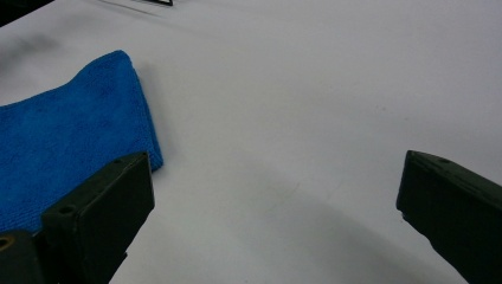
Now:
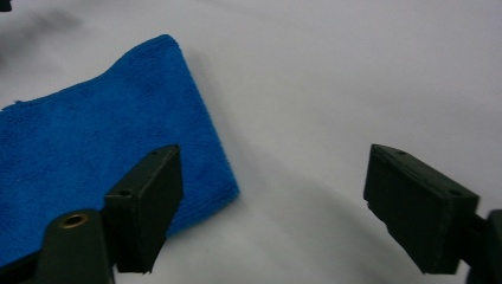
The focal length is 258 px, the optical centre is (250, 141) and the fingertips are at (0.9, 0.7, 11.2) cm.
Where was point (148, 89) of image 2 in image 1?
[103, 92]
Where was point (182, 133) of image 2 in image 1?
[123, 121]
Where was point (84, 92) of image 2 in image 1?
[52, 97]
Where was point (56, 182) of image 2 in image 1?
[21, 165]
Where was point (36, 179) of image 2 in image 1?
[6, 163]
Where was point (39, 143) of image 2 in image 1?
[11, 138]
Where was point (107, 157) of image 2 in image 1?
[64, 144]
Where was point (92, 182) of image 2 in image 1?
[51, 161]
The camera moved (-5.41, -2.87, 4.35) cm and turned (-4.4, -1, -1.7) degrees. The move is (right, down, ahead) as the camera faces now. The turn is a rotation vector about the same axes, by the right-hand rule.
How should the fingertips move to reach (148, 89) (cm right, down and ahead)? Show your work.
In image 1: (103, 92)
Lens distortion: small
Corrected for the turn = (103, 92) rotated by (4.4, 1, 1.7) degrees = (108, 67)
Parallax in x = 108 - 148 = -40 px
Pixels from centre = 108 - 250 = -142 px
Depth = (focal length · move right - pixels from centre · move ahead) / parallax = (258 · (-5.41) - (-142) · 4.35) / (-40) = (-1395.78 - (-617.7)) / (-40) = -778.08 / (-40) = 19.5 cm
Right of the camera = (x - centre x) · depth / focal length = (148 - 250) · 19.5 / 258 = -7.7 cm
Down from the camera = (y - centre y) · depth / focal length = (89 - 141) · 19.5 / 258 = -3.9 cm
From the fingertips = (right, down, depth) - fingertips = (-7.7, -3.9, 19.5) - (0.9, 0.7, 11.2) = (-8.6, -4.6, 8.3) cm
Between the fingers? no
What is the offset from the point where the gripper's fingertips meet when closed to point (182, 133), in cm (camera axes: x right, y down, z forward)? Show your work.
In image 1: (123, 121)
Lens distortion: small
Corrected for the turn = (123, 121) rotated by (4.4, 1, 1.7) degrees = (128, 97)
Parallax in x = 128 - 182 = -54 px
Pixels from centre = 128 - 250 = -122 px
Depth = (focal length · move right - pixels from centre · move ahead) / parallax = (258 · (-5.41) - (-122) · 4.35) / (-54) = (-1395.78 - (-530.7)) / (-54) = -865.08 / (-54) = 16.0 cm
Right of the camera = (x - centre x) · depth / focal length = (182 - 250) · 16.0 / 258 = -4.2 cm
Down from the camera = (y - centre y) · depth / focal length = (133 - 141) · 16.0 / 258 = -0.5 cm
From the fingertips = (right, down, depth) - fingertips = (-4.2, -0.5, 16.0) - (0.9, 0.7, 11.2) = (-5.1, -1.2, 4.8) cm
Between the fingers? no
